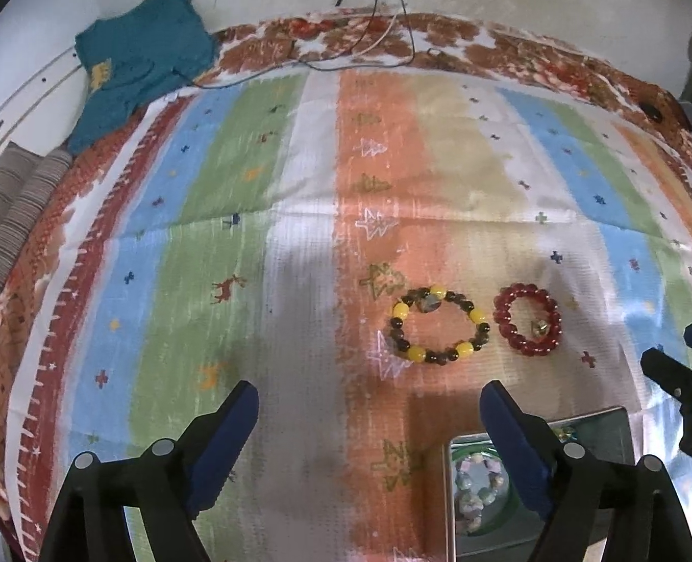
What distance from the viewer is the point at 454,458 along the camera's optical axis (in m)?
0.187

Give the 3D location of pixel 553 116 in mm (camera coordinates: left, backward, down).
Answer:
(-398, -456, -336)

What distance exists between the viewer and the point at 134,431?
0.197 meters

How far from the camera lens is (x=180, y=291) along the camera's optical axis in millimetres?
270

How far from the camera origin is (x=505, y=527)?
0.502 ft

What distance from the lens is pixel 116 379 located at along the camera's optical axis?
0.221 m

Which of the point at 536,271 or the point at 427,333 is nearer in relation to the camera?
the point at 427,333

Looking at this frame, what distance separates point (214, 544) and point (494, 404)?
0.708 ft

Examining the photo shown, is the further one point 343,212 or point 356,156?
point 356,156

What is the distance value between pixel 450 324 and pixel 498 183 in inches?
8.00

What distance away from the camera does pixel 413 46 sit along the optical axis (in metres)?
0.582

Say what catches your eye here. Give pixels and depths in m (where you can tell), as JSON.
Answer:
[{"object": "red bead bracelet", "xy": [529, 320]}, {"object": "yellow-and-dark bead bracelet", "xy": [438, 325]}, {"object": "metal tin", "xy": [618, 423], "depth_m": 0.138}, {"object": "teal garment", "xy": [139, 64]}, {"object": "folded striped cloth", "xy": [6, 225]}]

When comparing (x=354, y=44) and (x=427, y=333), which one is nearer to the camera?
(x=427, y=333)

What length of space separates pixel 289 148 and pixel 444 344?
30.3 cm

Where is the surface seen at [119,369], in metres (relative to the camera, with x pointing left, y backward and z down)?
(0.212, -0.227, 0.077)

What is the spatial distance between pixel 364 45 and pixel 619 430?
80.1 cm

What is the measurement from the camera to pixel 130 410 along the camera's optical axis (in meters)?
0.207

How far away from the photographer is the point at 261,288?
0.874 ft
